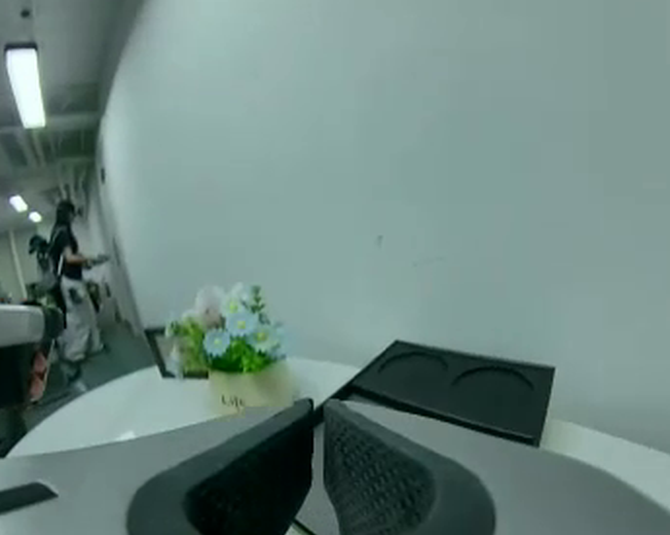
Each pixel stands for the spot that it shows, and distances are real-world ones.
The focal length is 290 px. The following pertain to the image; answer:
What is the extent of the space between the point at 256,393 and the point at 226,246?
1.636 feet

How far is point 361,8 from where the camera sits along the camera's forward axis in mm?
338

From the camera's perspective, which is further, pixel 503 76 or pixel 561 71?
pixel 503 76

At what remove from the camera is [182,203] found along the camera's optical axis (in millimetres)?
944

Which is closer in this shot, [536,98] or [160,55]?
[536,98]

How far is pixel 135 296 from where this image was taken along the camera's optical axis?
2.159 metres

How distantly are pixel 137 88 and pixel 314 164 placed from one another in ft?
4.247

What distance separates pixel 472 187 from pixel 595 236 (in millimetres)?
144

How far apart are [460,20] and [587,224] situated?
0.267m

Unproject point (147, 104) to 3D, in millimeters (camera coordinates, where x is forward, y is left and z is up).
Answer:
(1032, 807, 709)

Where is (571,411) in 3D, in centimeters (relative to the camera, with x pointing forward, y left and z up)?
(28.6, -29.2, -17.7)

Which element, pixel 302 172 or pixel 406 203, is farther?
pixel 302 172

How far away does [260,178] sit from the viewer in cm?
59.5

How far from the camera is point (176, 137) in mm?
871

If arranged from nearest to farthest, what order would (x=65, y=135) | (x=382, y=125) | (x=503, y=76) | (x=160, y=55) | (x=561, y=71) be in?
(x=561, y=71) < (x=503, y=76) < (x=382, y=125) < (x=160, y=55) < (x=65, y=135)

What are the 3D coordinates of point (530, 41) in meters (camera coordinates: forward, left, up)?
(0.228, -0.206, 0.234)

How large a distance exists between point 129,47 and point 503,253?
1.899 metres

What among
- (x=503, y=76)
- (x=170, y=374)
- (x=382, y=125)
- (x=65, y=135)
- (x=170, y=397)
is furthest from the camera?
(x=65, y=135)

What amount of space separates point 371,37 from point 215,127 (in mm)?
488

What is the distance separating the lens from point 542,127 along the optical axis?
252 mm

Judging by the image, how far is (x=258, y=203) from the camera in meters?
0.621

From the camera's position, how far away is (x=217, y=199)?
754 mm

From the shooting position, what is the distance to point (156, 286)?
1479 millimetres
